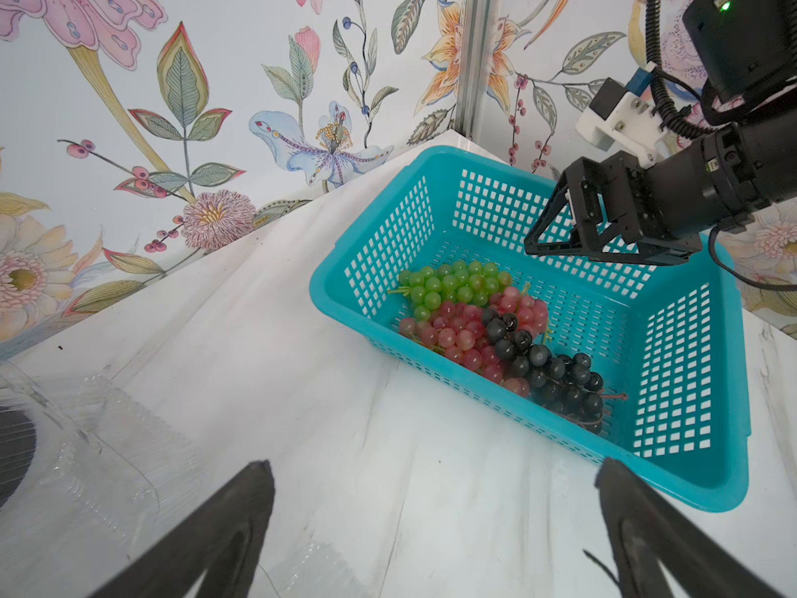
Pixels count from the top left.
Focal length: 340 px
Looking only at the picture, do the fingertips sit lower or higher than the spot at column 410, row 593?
Higher.
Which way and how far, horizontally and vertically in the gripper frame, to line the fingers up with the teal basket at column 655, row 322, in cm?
Right: 24.6 cm / down: 11.2 cm.
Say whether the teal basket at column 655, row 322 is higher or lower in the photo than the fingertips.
Higher.
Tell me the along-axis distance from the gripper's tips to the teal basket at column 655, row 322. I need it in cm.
25.9 cm.
